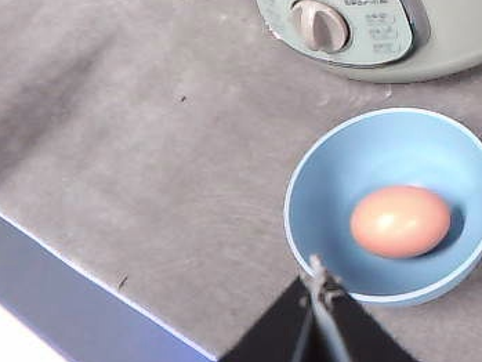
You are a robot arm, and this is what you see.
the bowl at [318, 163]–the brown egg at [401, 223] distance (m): 0.067
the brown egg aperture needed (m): 0.058
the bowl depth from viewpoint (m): 0.381
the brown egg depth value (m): 0.346
